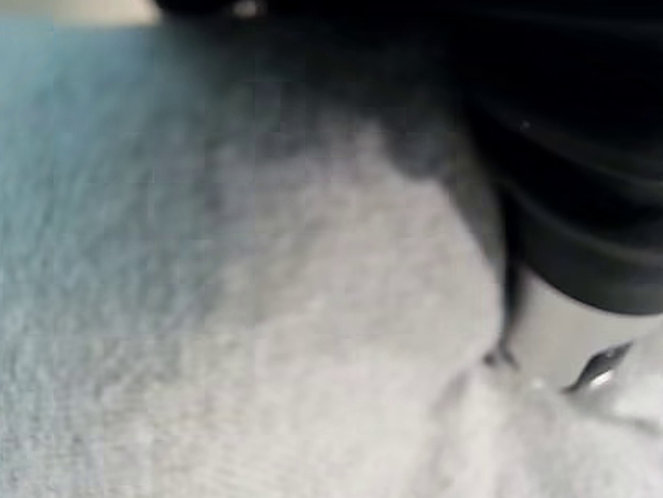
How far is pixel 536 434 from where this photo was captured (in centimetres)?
9.7

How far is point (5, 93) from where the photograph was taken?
0.076 m

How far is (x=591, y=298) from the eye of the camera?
66 mm

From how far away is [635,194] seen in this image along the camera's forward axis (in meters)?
0.057

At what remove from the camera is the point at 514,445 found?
9.5 cm

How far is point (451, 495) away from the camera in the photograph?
83 millimetres

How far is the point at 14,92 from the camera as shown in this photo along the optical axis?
0.249ft

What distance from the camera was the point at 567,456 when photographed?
0.097 meters
